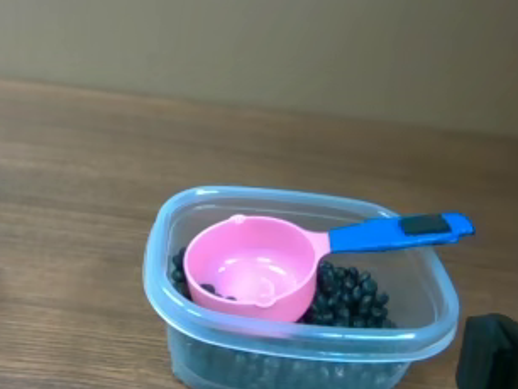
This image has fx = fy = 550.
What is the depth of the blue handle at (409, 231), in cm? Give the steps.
Physical size ≈ 7.9 cm
Endpoints: (329, 239), (470, 226)
Size in the image = √((470 - 329)² + (239 - 226)²) = 142 px
Depth = focal length × physical size / size in the image = 550 × 7.9 / 142 = 30.6 cm
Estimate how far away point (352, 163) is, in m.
0.545
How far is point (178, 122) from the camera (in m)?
0.578
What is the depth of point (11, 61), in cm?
61.8
